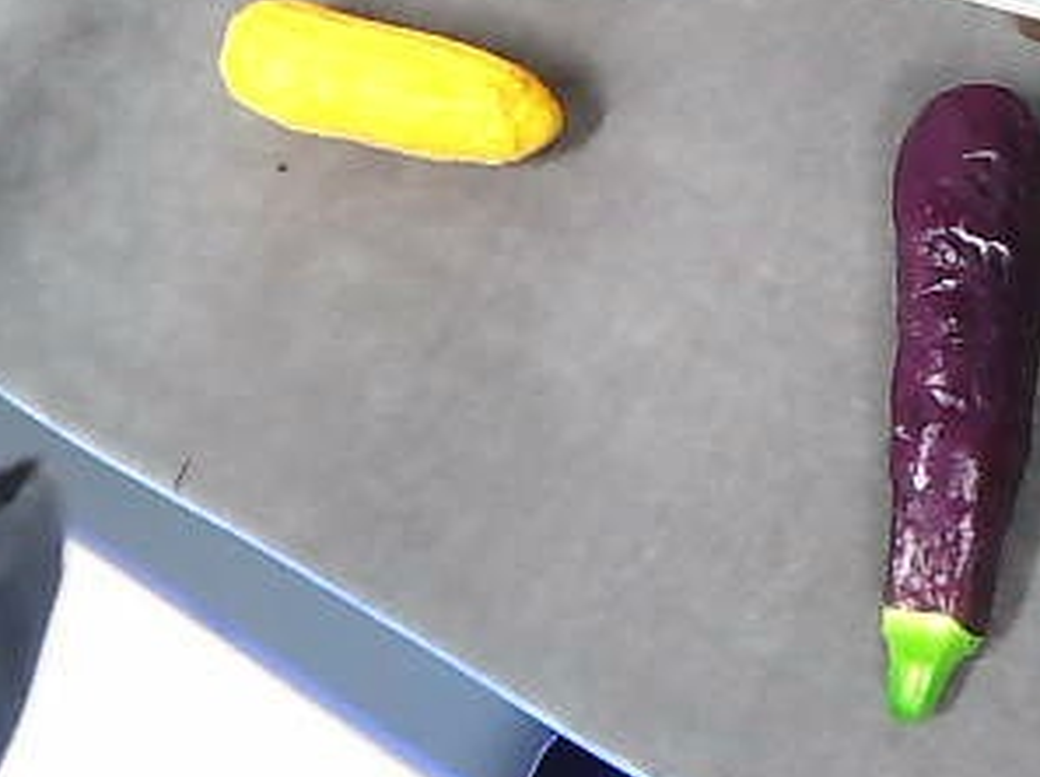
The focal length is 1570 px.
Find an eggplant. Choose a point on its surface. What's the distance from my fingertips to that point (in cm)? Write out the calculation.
Where the fingertips would meet: at (625, 499), depth ≈ 13.4 cm
Eggplant: at (975, 180), depth ≈ 41.9 cm
Ahead = object depth − fingertip depth = 41.9 − 13.4 = 28.5 cm
Right of the fingertips ≈ 9.3 cm
Down from the fingertips ≈ -3.0 cm
Total distance = √(ahead² + right² + down²) = √(28.5² + 9.3² + (-3.0)²) = 30.1 cm
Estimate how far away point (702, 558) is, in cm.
45.6
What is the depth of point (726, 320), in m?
0.478
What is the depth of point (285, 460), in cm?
52.6
